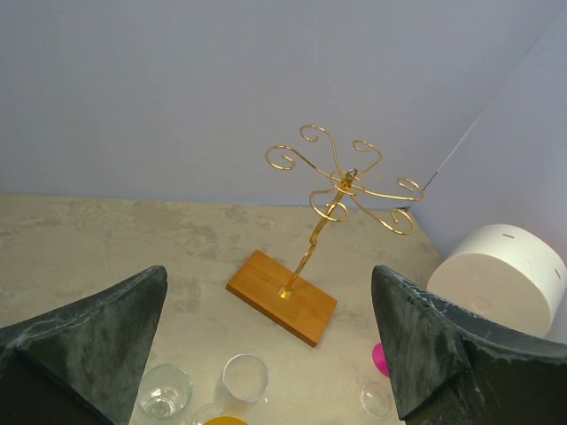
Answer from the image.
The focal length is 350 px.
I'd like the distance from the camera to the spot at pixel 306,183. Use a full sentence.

The camera sees the spot at pixel 306,183 at a depth of 94.4cm.

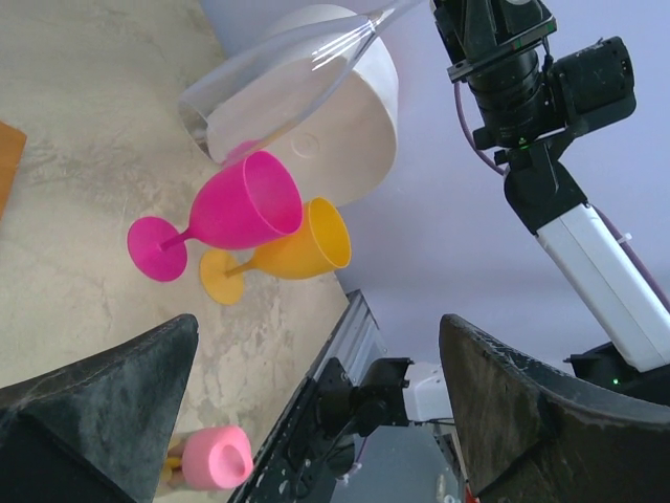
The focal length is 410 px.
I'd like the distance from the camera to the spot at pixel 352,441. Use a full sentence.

The camera sees the spot at pixel 352,441 at a depth of 59.1cm.

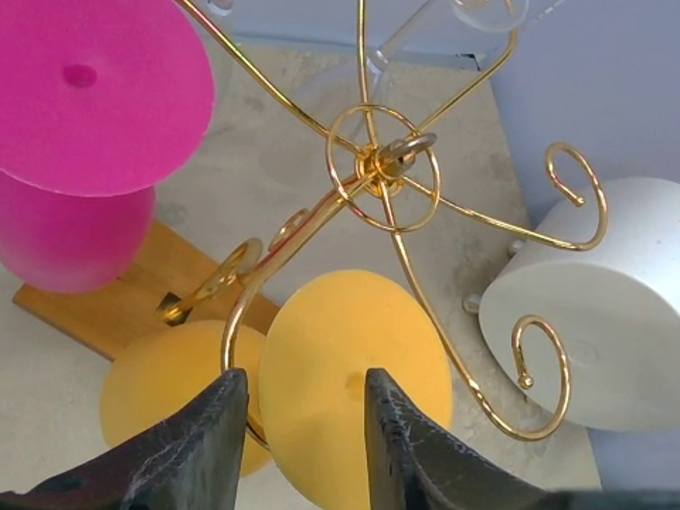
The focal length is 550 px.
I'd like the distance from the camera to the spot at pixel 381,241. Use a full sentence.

The camera sees the spot at pixel 381,241 at a depth of 64.0cm.

